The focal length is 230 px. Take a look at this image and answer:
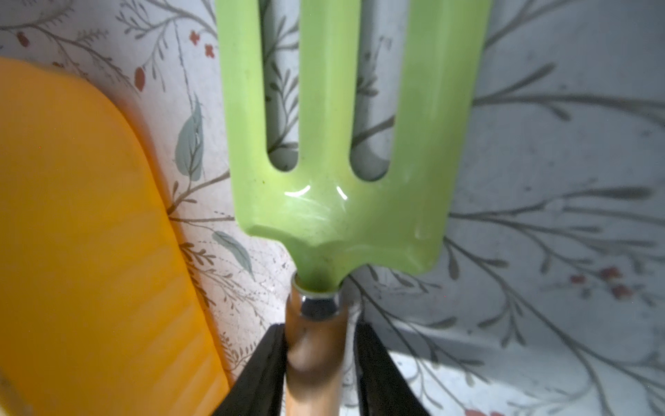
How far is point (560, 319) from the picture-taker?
0.068 m

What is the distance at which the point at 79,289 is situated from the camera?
75mm

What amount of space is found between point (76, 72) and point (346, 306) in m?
0.150

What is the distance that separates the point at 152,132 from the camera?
10.0 cm

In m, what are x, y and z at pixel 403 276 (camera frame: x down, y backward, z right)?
(0.024, -0.082, 0.028)

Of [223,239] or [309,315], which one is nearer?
[309,315]

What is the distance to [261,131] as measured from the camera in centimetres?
7.6

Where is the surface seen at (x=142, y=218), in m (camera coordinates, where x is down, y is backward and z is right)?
(0.005, -0.098, -0.075)

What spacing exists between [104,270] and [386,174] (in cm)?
10.1

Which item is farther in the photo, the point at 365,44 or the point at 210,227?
the point at 210,227

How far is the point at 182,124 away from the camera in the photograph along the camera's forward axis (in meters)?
0.093

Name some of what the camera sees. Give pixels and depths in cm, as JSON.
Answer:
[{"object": "lime fork", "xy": [335, 216], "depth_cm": 7.6}]

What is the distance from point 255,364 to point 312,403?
34mm

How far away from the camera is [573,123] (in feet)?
0.175

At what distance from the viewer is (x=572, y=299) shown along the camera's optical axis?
2.59 inches

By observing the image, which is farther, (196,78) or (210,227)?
(210,227)

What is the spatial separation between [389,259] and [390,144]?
0.111 feet

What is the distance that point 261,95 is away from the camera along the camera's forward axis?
7.2cm
